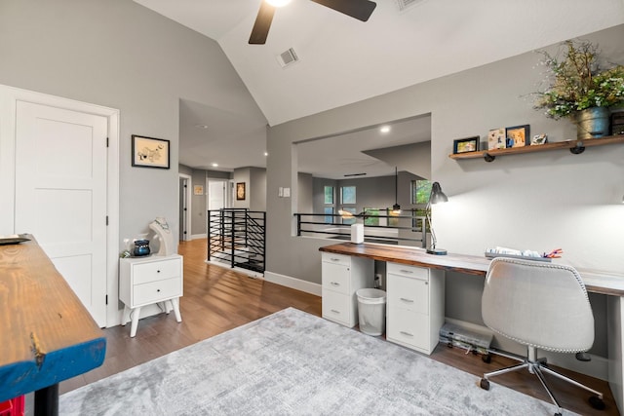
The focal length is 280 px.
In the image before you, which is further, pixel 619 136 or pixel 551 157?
pixel 551 157

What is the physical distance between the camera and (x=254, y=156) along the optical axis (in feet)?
24.5

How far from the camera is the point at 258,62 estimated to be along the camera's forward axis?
3.59 m

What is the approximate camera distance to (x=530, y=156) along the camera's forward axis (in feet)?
7.45

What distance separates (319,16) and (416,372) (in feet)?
10.7

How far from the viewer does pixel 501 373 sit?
1.91 m

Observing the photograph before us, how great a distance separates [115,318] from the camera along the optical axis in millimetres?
2855

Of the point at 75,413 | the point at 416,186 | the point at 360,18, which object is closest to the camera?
the point at 75,413

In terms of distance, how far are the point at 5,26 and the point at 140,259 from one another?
216cm

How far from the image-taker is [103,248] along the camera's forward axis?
280cm

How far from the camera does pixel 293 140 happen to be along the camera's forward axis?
162 inches

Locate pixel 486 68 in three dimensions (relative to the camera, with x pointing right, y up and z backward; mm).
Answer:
(1510, 1210, -2461)

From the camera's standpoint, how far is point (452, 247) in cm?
266

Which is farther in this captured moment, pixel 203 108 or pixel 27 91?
pixel 203 108

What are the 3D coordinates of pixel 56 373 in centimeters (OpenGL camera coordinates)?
(-33, -22, -37)

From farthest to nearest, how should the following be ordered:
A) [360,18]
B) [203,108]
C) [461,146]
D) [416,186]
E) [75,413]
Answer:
[416,186]
[203,108]
[461,146]
[360,18]
[75,413]

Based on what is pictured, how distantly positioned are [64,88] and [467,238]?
153 inches

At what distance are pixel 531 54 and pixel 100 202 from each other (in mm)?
4019

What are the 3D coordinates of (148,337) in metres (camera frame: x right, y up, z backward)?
(-1.49, -1.18, -2.59)

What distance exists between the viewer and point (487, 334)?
245cm

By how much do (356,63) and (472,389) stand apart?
304cm

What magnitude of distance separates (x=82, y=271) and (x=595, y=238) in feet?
14.0

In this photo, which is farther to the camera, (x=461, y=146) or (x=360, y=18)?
(x=461, y=146)
